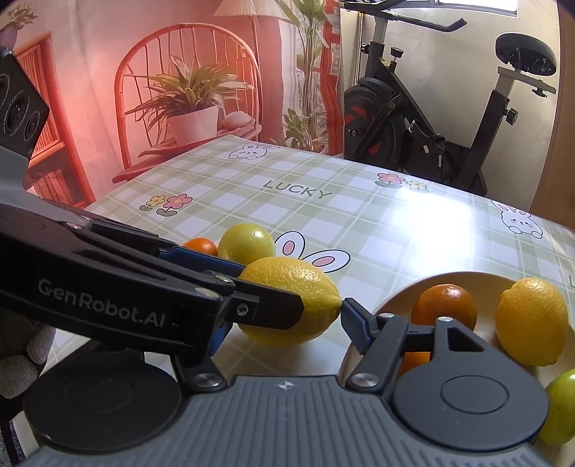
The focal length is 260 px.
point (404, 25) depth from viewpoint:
89.7 cm
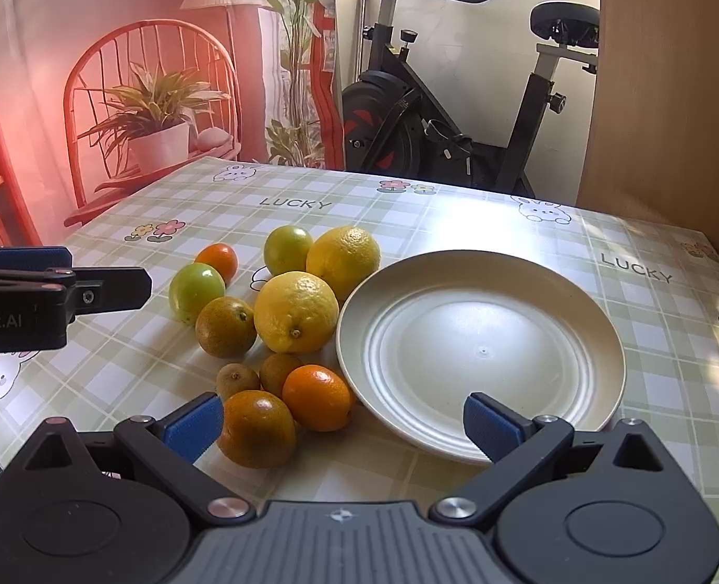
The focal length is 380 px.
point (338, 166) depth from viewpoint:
131.1 cm
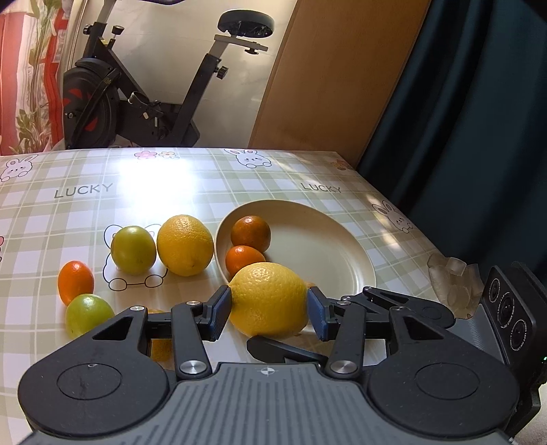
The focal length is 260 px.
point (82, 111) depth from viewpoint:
84.3 cm
